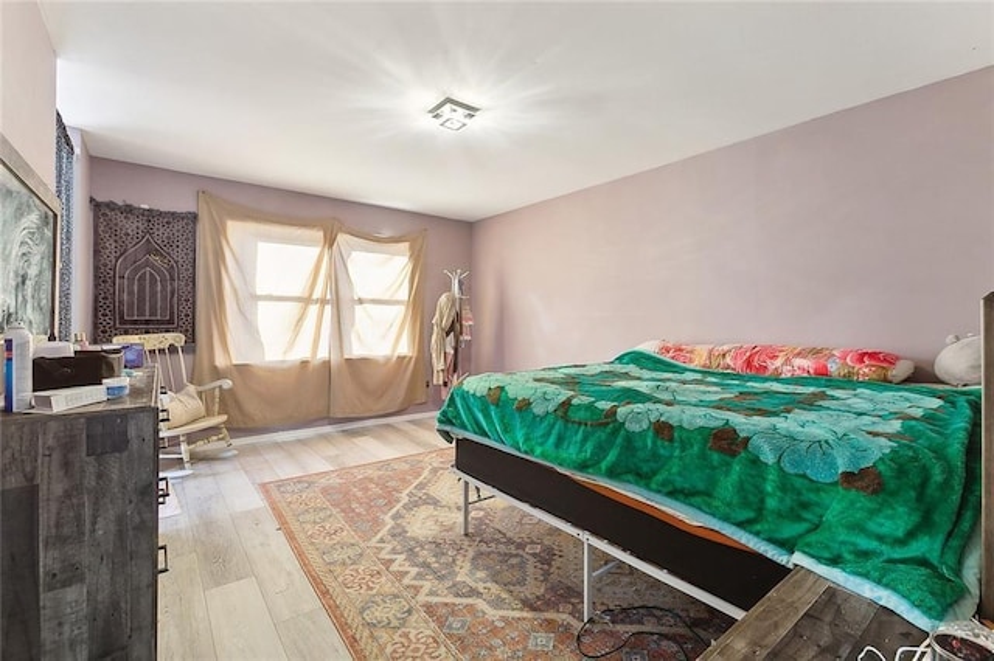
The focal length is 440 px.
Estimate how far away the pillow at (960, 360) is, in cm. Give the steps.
Endpoints: (957, 335), (957, 386)
Actual size: about 23.8 cm
Size in the image = 386 - 335 = 51 px
Depth = focal length * actual size / size in the image = 440 * 23.8 / 51 = 205.3 cm
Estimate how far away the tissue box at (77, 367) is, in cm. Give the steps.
Endpoints: (32, 374), (122, 363)
Actual size: about 25.9 cm
Size in the image = sqrt((122 - 32)^2 + (374 - 363)^2) = 91 px
Depth = focal length * actual size / size in the image = 440 * 25.9 / 91 = 125.2 cm
